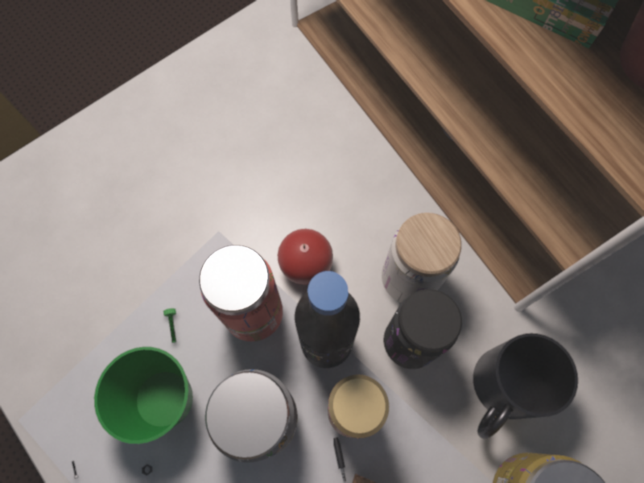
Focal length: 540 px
Question: Between the cup at pixel (142,395) and the jar at pixel (250,416), how far is it in mm?
Answer: about 170 mm

Question: Need depth of the cup at pixel (142,395) from the camera. (Unit: mm)
Answer: about 591 mm

Question: How far does the jar at pixel (250,416) lie from the point of view of this shot in mm?
Answer: about 487 mm

Question: How far off is the plug at pixel (339,457) from whoever took this picture in mm?
Answer: about 566 mm

Question: how far the spot at (514,68) from the plug at pixel (339,457)
(Unit: mm)
Answer: about 414 mm

Question: Checking: how far is the spot at (362,335) from my camera right now in mm?
Answer: about 619 mm

Question: How far from the camera would you say the spot at (281,401) is in mm?
Answer: about 491 mm

Question: Now find how far the spot at (362,335) is from the spot at (281,401). (Unit: mm)
Answer: about 157 mm

